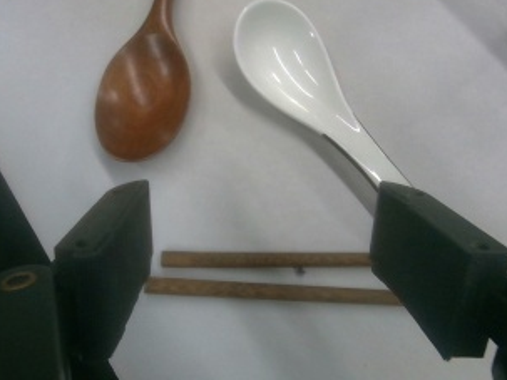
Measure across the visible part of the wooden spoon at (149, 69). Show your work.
Real span ≈ 3.7 cm
Endpoints: (106, 69), (188, 69)
Apparent span = 188 − 106 = 82 px
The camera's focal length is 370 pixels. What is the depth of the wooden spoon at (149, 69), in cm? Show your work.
Distance from the camera = focal length × real span / apparent span = 370 × 3.7 / 82 = 16.7 cm
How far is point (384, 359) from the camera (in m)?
0.154
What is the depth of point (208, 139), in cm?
17.3
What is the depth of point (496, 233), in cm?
16.9
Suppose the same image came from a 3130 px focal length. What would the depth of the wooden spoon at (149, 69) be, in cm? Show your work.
Distance from the camera = focal length × real span / apparent span = 3130 × 3.7 / 82 = 141.2 cm
